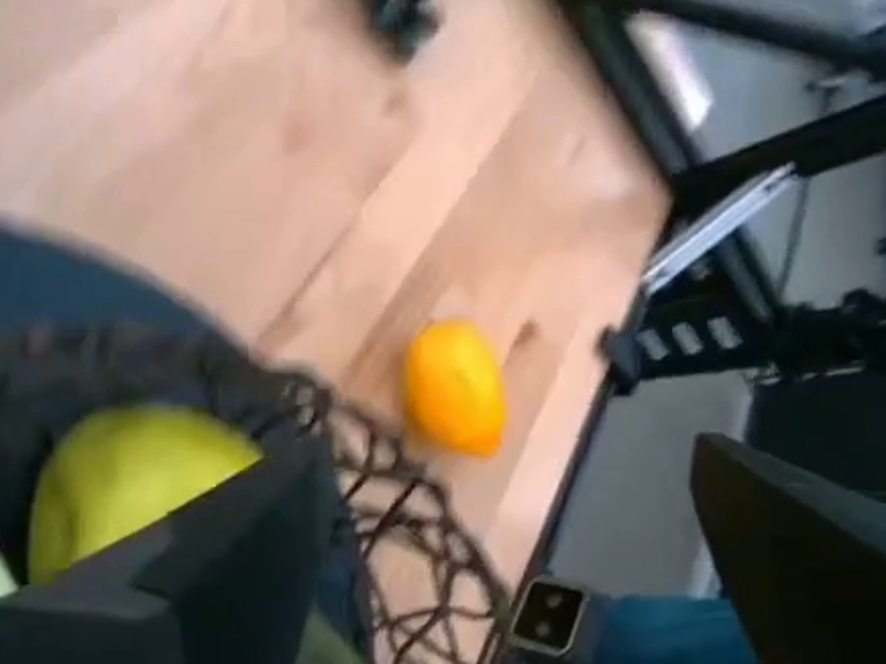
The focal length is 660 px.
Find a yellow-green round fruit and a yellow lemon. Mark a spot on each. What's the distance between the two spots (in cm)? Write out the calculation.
Yellow-green round fruit: pixel (143, 457), depth: about 19.3 cm
Yellow lemon: pixel (451, 361), depth: about 35.2 cm
Gap in the image plane: about 9.4 cm
Depth gap = 35.2 - 19.3 = 15.9 cm
Total distance = sqrt(gap in the image plane^2 + depth gap^2) = sqrt(9.4^2 + 15.9^2) = 18.5 cm
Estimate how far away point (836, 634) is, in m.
0.072
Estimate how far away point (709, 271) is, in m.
0.682
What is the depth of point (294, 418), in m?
0.233
